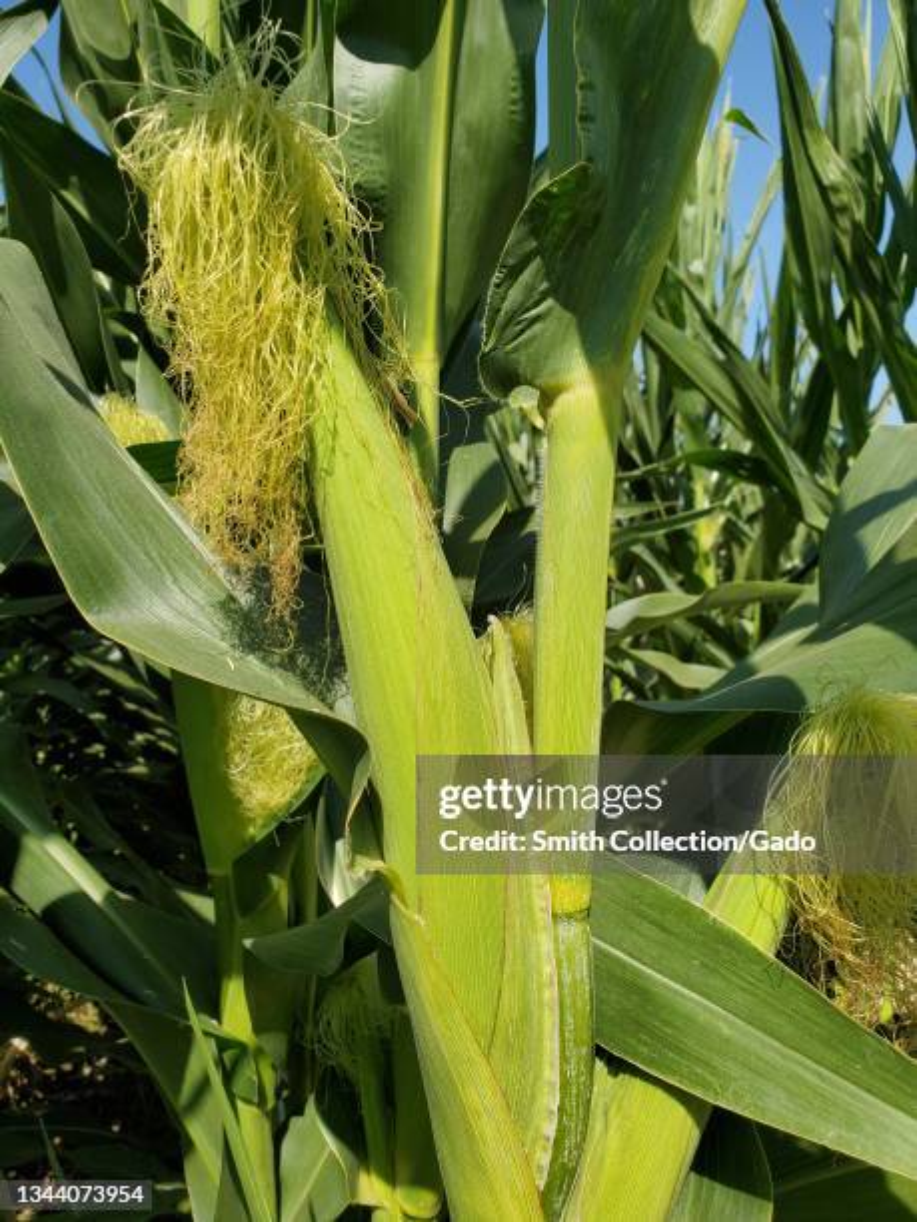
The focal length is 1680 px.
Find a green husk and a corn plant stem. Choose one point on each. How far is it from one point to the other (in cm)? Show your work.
Green husk: at (372, 538), depth ≈ 46.1 cm
Corn plant stem: at (570, 711), depth ≈ 46.7 cm
Offset across the image ≈ 7.3 cm
Depth offset = 46.7 − 46.1 = 0.6 cm
Straight-line distance = √(offset across the image² + depth offset²) = √(7.3² + 0.6²) = 7.3 cm
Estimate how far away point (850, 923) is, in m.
0.516
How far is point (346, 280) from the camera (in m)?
0.471
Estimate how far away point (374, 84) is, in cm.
50.9
